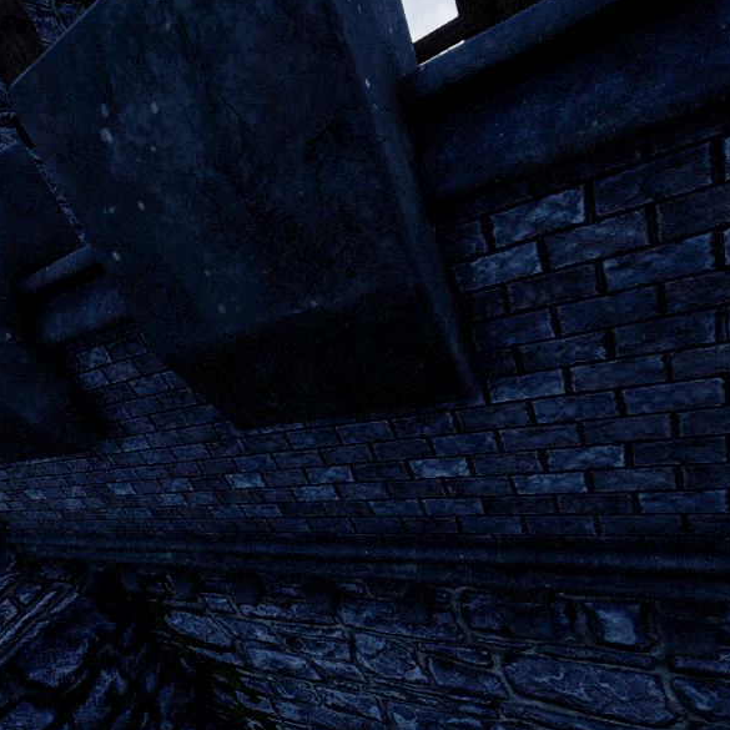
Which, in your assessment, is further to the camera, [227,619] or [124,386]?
[227,619]

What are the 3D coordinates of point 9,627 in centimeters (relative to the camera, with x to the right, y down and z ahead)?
(-471, 346, 518)

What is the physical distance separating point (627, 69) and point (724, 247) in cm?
71

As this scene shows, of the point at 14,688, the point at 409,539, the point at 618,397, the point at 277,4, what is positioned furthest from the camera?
the point at 14,688

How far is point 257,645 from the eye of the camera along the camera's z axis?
5330 millimetres

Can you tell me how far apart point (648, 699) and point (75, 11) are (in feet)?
40.7

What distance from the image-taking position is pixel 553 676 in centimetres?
367

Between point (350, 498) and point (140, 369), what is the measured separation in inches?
67.6

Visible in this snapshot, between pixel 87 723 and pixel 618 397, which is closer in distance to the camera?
pixel 618 397

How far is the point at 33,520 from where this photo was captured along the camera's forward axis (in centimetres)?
459

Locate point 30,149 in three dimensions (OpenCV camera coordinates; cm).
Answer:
(-526, -339, 613)

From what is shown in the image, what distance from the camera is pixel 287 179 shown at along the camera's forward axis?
131cm

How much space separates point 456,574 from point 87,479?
134 inches

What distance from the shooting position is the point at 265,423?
221cm

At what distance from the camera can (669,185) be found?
1.44 m

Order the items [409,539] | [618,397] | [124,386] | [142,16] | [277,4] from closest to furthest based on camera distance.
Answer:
[277,4], [142,16], [618,397], [409,539], [124,386]

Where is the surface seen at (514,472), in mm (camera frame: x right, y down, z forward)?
(809, 583, 2191)

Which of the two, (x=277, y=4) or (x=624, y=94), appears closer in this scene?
(x=277, y=4)

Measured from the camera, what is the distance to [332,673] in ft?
16.4

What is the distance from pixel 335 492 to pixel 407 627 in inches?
90.4

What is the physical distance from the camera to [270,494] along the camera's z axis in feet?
9.69

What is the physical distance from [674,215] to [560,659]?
3.77m

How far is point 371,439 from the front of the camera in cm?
240
